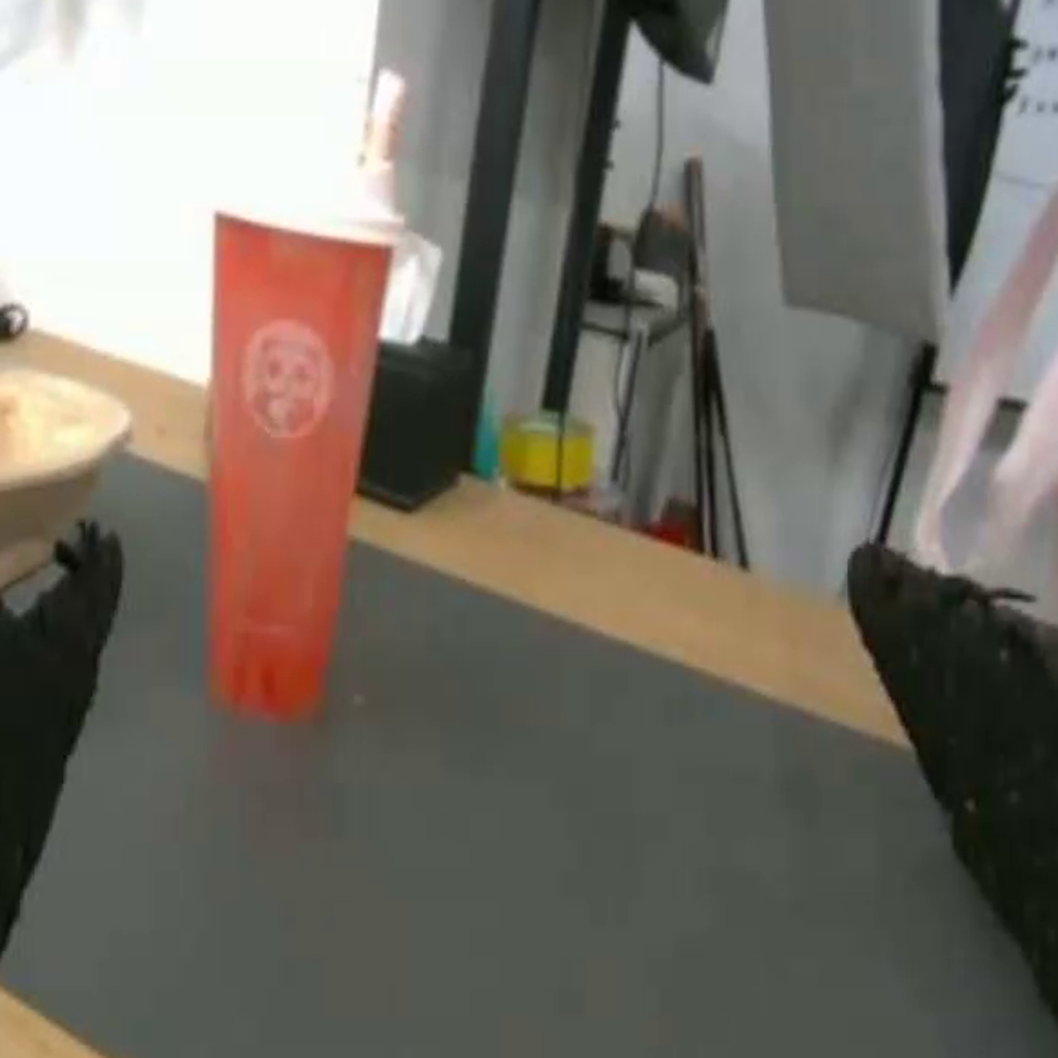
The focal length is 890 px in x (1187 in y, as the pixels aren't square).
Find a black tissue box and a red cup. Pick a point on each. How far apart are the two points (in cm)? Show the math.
Black tissue box: at (414, 441), depth ≈ 71.6 cm
Red cup: at (300, 291), depth ≈ 36.3 cm
Offset in the image plane ≈ 4.7 cm
Depth offset = 71.6 - 36.3 = 35.3 cm
Distance = sqrt(offset in the image plane^2 + depth offset^2) = sqrt(4.7^2 + 35.3^2) = 35.6 cm
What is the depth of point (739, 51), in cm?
256.1
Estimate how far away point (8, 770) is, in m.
0.097
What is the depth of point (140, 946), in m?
0.321
